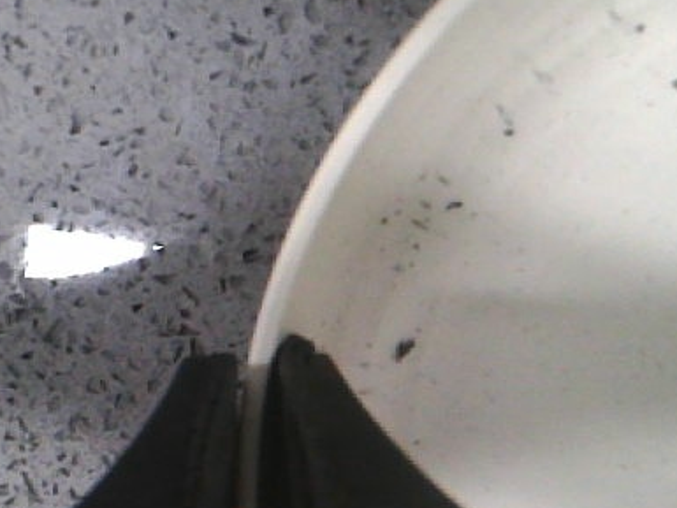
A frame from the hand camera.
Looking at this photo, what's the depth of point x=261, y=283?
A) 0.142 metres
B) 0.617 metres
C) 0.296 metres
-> A) 0.142 metres
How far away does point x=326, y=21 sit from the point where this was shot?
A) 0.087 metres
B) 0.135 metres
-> B) 0.135 metres
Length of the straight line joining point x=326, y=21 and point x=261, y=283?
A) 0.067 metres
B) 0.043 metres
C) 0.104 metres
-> B) 0.043 metres
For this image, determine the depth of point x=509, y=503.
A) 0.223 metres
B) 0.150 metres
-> B) 0.150 metres
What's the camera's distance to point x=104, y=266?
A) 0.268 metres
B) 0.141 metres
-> B) 0.141 metres
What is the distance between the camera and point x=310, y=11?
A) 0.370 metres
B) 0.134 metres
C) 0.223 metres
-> B) 0.134 metres
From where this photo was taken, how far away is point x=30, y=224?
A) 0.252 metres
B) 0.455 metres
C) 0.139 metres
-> C) 0.139 metres
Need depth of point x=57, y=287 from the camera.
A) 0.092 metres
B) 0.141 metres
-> B) 0.141 metres
